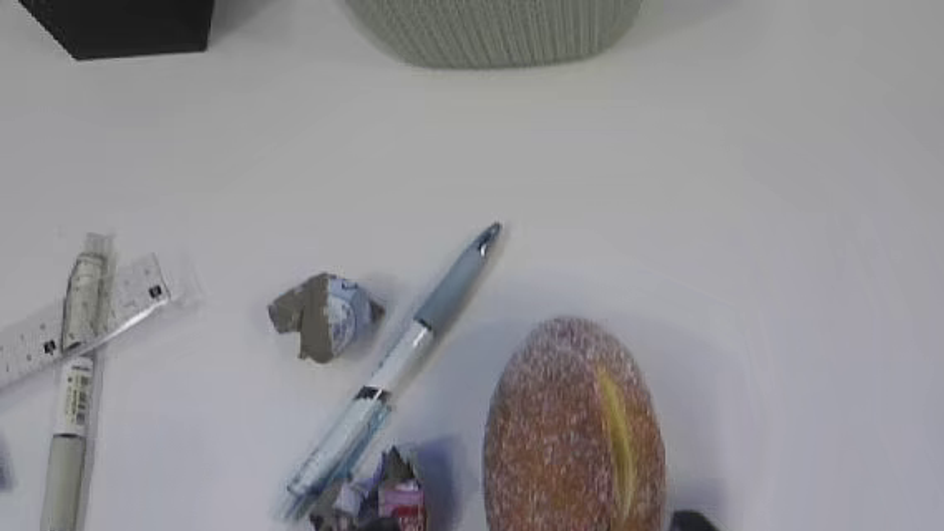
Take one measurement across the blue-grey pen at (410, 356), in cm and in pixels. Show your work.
Physical span ~ 13.8 cm
Edge pixels: (290, 516), (494, 246)
Apparent span = sqrt((494 - 290)**2 + (516 - 246)**2) = 338 px
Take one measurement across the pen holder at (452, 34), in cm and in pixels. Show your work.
Physical span ~ 11.0 cm
Edge pixels: (375, 34), (622, 34)
Apparent span = 622 - 375 = 247 px
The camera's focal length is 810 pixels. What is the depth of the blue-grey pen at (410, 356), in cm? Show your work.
Depth = focal length * physical span / apparent span = 810 * 13.8 / 338 = 33.1 cm
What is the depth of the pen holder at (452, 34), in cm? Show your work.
Depth = focal length * physical span / apparent span = 810 * 11.0 / 247 = 36.1 cm
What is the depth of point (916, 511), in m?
0.298
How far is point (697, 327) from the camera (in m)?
0.330
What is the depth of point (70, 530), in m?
0.329
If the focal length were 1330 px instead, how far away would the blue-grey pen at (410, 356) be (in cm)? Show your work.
Depth = focal length * physical span / apparent span = 1330 * 13.8 / 338 = 54.3 cm
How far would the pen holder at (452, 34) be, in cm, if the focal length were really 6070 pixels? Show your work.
Depth = focal length * physical span / apparent span = 6070 * 11.0 / 247 = 270.3 cm
